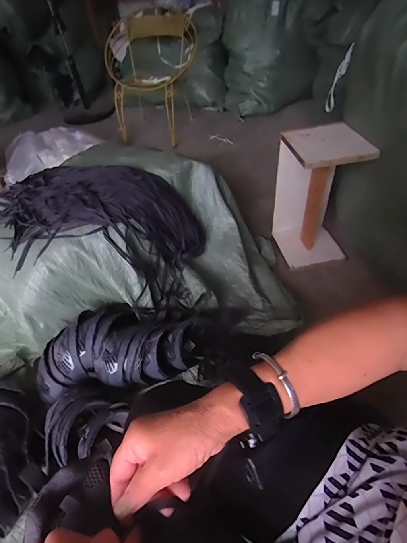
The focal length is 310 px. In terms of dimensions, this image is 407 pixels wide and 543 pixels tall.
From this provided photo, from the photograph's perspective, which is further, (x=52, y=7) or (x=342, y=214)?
(x=52, y=7)

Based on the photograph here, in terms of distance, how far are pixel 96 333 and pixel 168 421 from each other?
22.68 inches

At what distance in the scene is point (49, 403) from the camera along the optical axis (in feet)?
2.50

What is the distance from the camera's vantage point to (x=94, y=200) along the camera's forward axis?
0.84 metres

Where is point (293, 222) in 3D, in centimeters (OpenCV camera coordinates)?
(34.6, -18.7, 118.1)

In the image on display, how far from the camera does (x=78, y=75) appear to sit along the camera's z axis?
2363 millimetres

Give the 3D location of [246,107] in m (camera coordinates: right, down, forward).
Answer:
(0.319, -1.213, 2.275)

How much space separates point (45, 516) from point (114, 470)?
0.288 ft

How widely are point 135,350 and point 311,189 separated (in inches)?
29.81

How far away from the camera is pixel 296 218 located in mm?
1160

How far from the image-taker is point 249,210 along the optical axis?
6.177ft

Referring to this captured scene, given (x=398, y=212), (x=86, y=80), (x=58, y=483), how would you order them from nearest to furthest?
1. (x=58, y=483)
2. (x=398, y=212)
3. (x=86, y=80)

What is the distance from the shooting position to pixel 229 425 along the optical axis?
0.865 ft

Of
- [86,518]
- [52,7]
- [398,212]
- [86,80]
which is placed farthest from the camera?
[86,80]

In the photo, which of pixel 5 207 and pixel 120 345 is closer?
pixel 120 345

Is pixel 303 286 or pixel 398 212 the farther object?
pixel 303 286

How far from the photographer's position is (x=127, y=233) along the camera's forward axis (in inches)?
34.12

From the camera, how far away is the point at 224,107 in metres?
2.35

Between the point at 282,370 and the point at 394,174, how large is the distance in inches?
30.45

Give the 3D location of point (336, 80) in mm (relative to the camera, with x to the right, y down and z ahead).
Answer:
(563, -805, 1300)

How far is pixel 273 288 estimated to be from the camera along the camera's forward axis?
0.99 m

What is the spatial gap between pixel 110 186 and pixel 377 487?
2.762 feet

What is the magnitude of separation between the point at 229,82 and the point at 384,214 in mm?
1843
